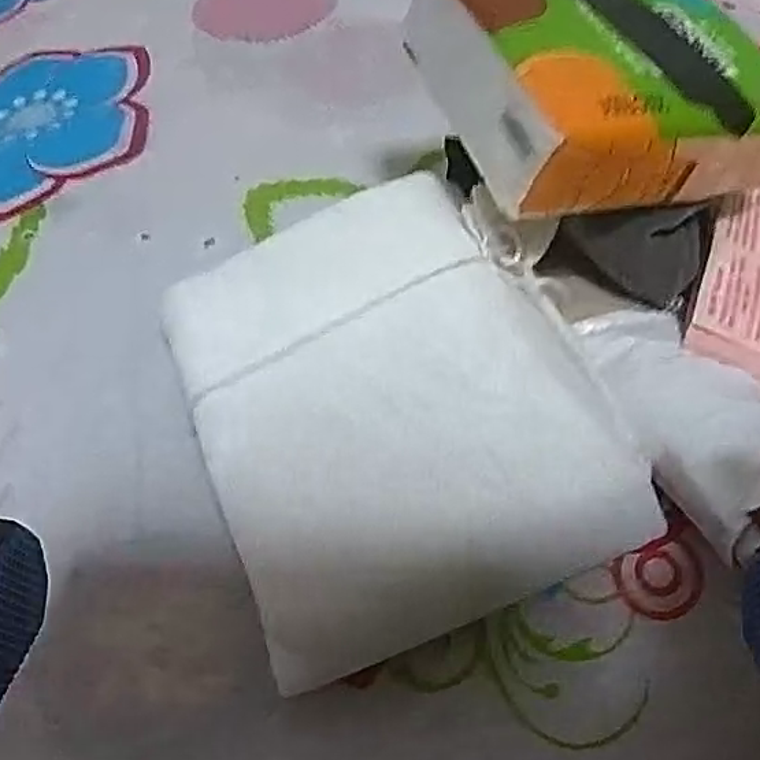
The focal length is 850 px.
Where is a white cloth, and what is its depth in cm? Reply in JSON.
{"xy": [414, 452], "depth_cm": 13.6}
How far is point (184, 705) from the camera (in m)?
0.126
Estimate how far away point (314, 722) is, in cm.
12.5
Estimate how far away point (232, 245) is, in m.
0.204
